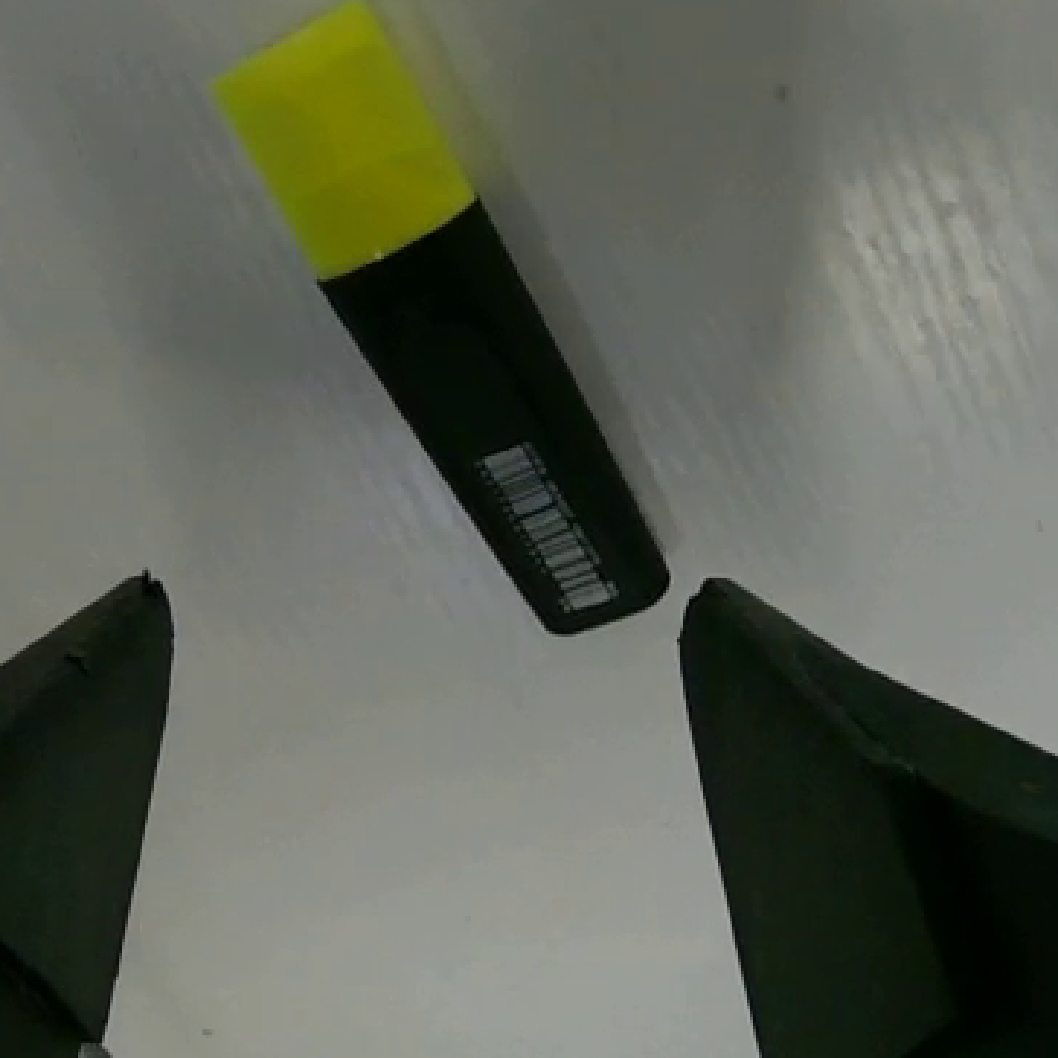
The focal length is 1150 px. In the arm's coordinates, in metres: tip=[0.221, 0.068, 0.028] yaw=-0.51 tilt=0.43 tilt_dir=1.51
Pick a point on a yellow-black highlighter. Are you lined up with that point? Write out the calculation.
Yellow-black highlighter: pixel (344, 138)
Going straight down, the gripper lands at: (469, 478)
Error right in the picture ≈ -0.018 m
Error up in the picture ≈ 0.052 m
Picture right, in the arm's axes = (cos(yaw), sin(yaw)) = (cos(-0.51), sin(-0.51)) = (0.873, -0.488)
Picture up, in the arm's axes = (-sin(yaw), cos(yaw)) = (0.488, 0.873)
Move = error right × picture right + error up × picture up = -0.018 × (0.873, -0.488) + 0.052 × (0.488, 0.873) = (0.010, 0.054) m
Target = tip + move = (0.221, 0.068) + (0.010, 0.054) = (0.231, 0.122) m
Distance to move = √(0.010² + 0.054²) = 0.055 m
Lined up (within 0.02 m)? 0.055 ≥ 0.02, so no
